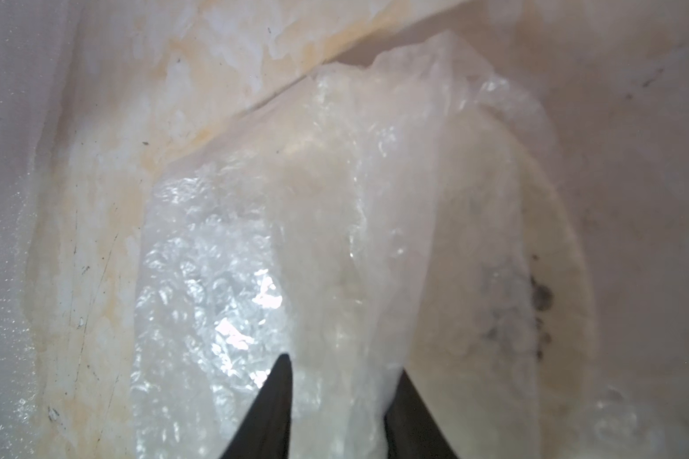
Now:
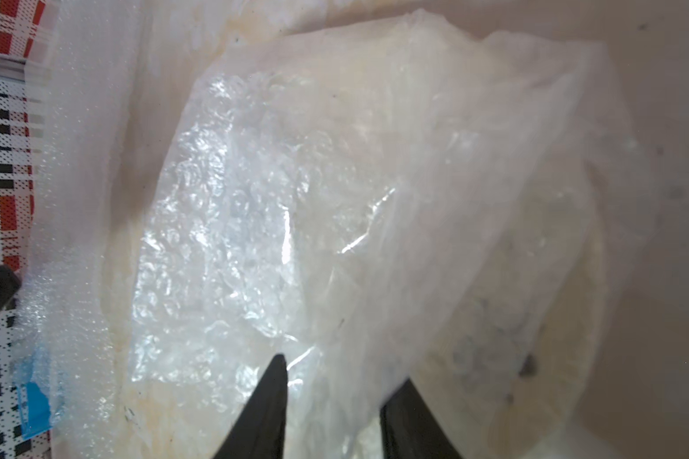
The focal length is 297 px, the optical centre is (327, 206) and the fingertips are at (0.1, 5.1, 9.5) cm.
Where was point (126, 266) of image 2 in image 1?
[55, 262]
